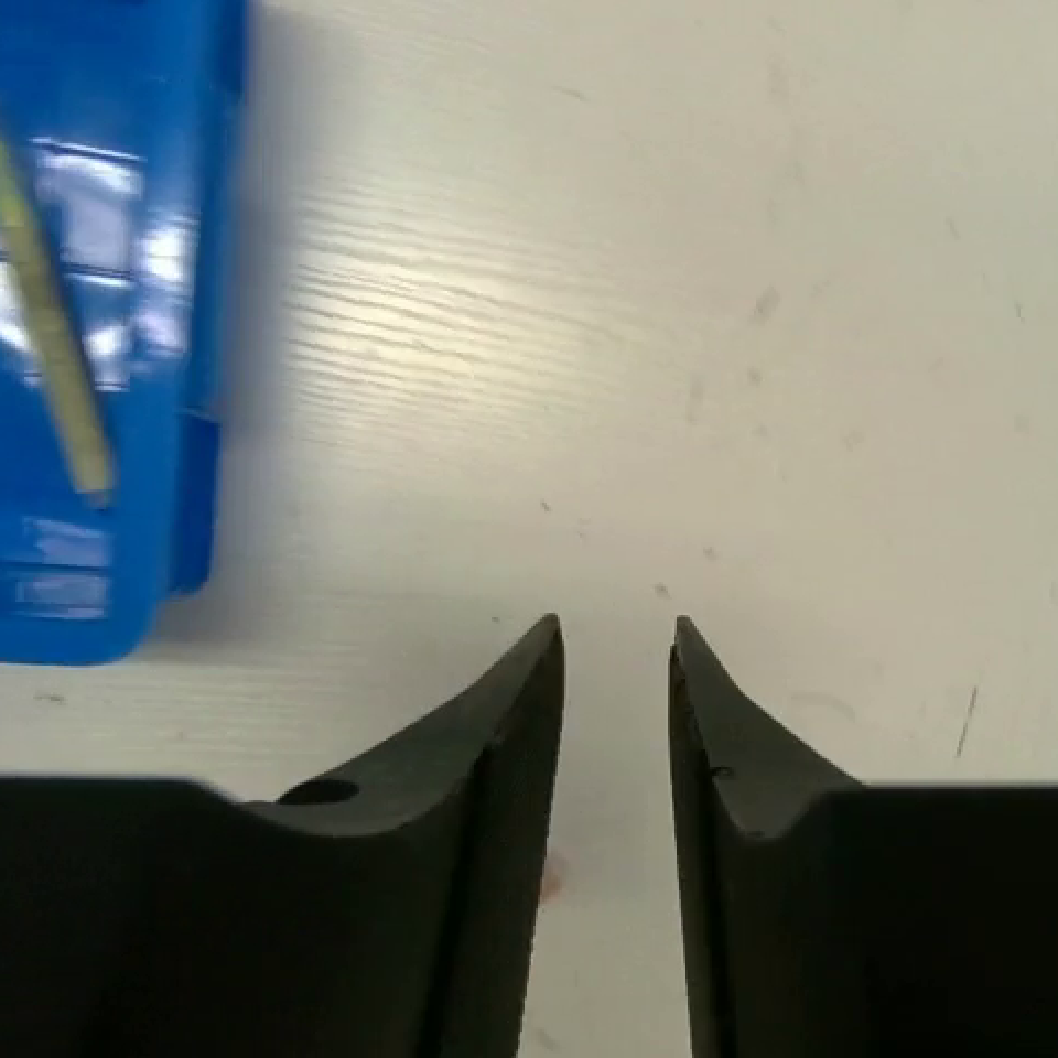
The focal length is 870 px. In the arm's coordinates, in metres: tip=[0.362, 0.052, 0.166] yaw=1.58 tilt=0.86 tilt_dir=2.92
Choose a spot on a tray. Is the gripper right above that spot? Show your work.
Tray: pixel (166, 221)
Where the gripper would land: (521, 564)
Gap right in the image ≈ -0.087 m
Gap up in the image ≈ 0.085 m
Image right, in the arm's axes = (cos(yaw), sin(yaw)) = (cos(1.58), sin(1.58)) = (-0.009, 1.000)
Image up, in the arm's axes = (-sin(yaw), cos(yaw)) = (-1.000, -0.009)
Move = gap right * image right + gap up * image up = -0.087 * (-0.009, 1.000) + 0.085 * (-1.000, -0.009) = (-0.084, -0.088) m
Target = tip + move = (0.362, 0.052) + (-0.084, -0.088) = (0.278, -0.036) m
Distance to move = sqrt((-0.084)^2 + (-0.088)^2) = 0.122 m
Lined up (within 0.02 m)? 0.122 >= 0.02, so no
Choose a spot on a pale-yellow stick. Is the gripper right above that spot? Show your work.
Pale-yellow stick: pixel (45, 287)
Where the gripper would land: (521, 564)
Gap right in the image ≈ -0.139 m
Gap up in the image ≈ 0.083 m
Image right, in the arm's axes = (cos(yaw), sin(yaw)) = (cos(1.58), sin(1.58)) = (-0.009, 1.000)
Image up, in the arm's axes = (-sin(yaw), cos(yaw)) = (-1.000, -0.009)
Move = gap right * image right + gap up * image up = -0.139 * (-0.009, 1.000) + 0.083 * (-1.000, -0.009) = (-0.082, -0.140) m
Target = tip + move = (0.362, 0.052) + (-0.082, -0.140) = (0.280, -0.088) m
Distance to move = sqrt((-0.082)^2 + (-0.140)^2) = 0.162 m
Lined up (within 0.02 m)? 0.162 >= 0.02, so no
